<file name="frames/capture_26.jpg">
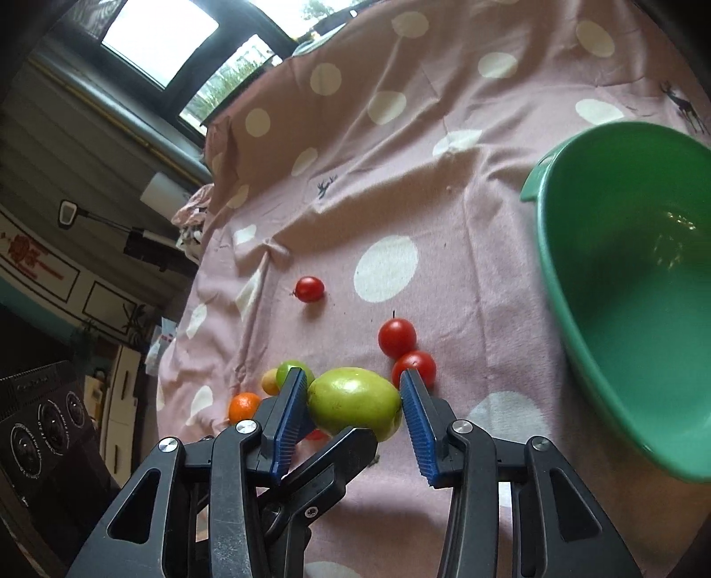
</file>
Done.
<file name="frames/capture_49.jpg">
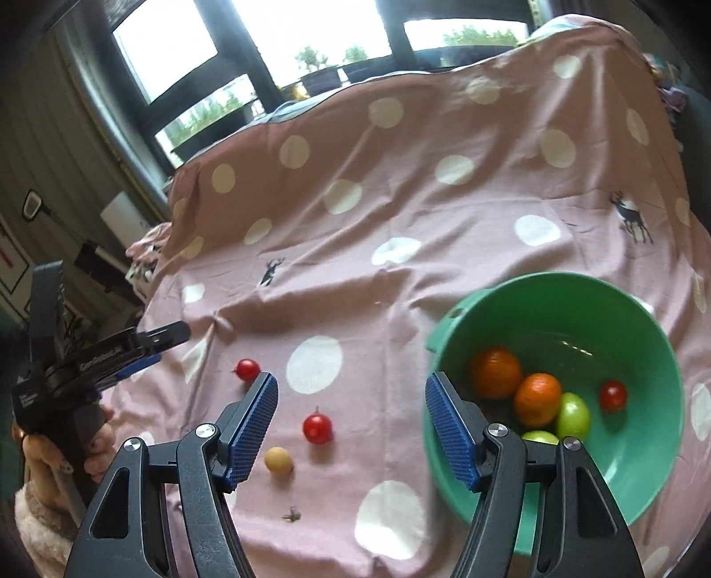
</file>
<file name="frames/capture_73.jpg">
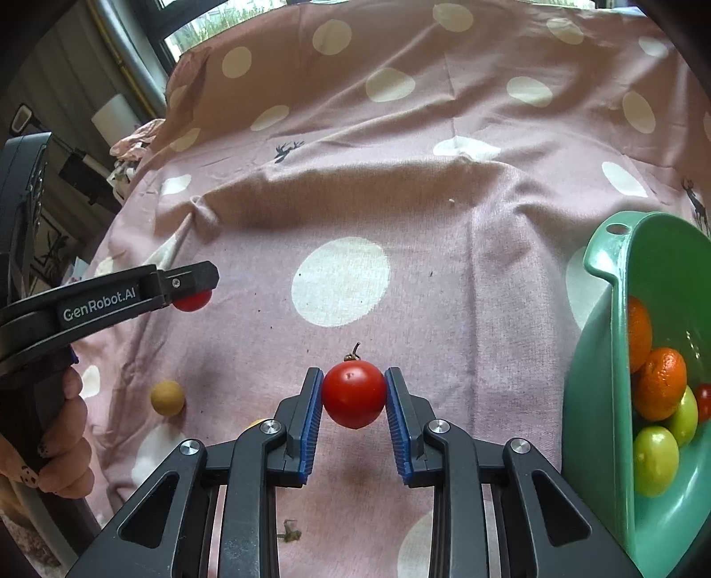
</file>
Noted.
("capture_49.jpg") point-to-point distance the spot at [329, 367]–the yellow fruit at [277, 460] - 11.3cm
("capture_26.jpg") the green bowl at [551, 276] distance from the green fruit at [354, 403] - 9.4cm
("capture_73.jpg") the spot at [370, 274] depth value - 18.0cm
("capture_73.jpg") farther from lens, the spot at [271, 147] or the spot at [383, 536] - the spot at [271, 147]
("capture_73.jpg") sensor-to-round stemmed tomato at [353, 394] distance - 10.6cm
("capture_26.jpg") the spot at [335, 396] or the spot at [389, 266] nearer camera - the spot at [335, 396]
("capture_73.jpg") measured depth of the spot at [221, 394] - 16.2cm
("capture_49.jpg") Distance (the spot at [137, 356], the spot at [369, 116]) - 51.9cm
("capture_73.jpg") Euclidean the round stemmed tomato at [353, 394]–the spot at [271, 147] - 32.4cm
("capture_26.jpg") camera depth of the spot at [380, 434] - 10.1cm
